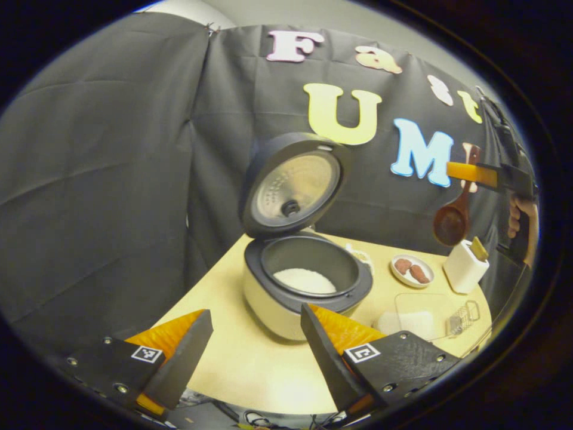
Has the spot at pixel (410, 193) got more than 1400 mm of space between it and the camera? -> No
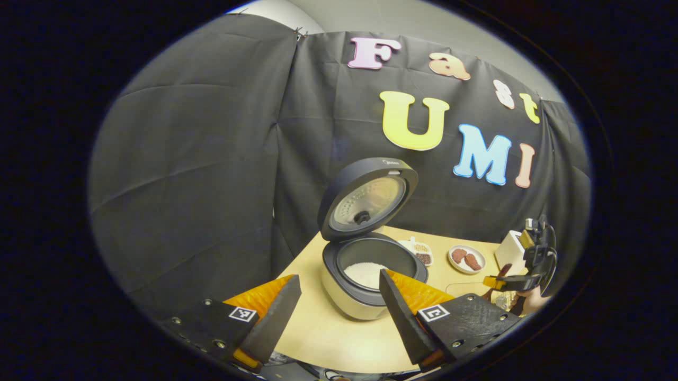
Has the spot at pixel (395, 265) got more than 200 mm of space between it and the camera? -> Yes
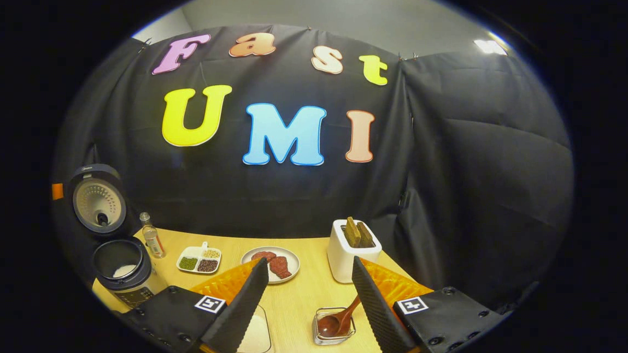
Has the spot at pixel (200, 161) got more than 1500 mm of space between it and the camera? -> No
